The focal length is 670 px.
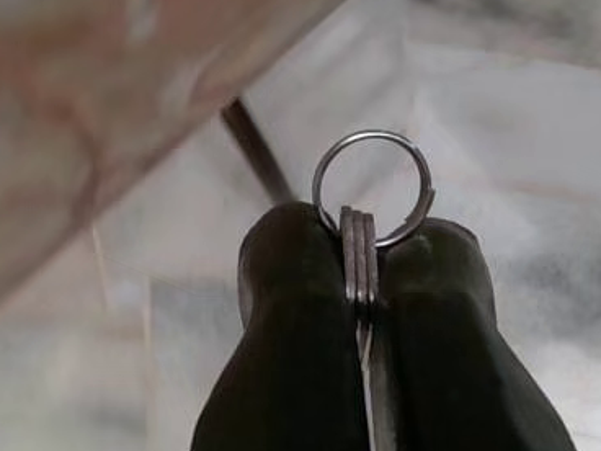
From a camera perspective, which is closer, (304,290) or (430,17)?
(304,290)

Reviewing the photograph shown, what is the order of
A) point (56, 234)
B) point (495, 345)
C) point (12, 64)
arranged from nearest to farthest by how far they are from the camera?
point (495, 345) → point (12, 64) → point (56, 234)

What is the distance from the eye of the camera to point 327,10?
1.214 feet

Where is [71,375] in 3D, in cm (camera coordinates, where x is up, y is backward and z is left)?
(-14.6, -64.9, 22.4)

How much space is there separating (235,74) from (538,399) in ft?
1.010

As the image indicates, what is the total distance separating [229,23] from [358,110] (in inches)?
13.81

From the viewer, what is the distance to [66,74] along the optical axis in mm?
238

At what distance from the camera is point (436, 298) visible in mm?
74

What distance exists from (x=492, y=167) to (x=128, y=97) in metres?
0.428

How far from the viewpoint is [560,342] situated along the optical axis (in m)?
0.621

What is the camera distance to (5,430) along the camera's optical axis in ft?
2.148

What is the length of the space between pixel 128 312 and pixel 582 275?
0.433 m

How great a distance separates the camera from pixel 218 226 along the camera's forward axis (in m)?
0.641

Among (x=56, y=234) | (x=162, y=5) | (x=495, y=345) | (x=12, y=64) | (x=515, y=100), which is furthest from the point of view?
(x=515, y=100)

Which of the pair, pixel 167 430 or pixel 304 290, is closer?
pixel 304 290

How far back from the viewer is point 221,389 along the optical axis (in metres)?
0.070

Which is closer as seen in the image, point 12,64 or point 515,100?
point 12,64

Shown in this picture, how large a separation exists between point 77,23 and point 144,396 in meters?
0.489

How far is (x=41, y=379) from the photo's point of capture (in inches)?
25.65

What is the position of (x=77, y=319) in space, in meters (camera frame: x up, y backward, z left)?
(-0.091, -0.649, 0.218)

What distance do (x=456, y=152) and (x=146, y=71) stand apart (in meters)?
0.412

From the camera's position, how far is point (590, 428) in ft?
2.019

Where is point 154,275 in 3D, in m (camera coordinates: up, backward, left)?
(-0.048, -0.644, 0.142)
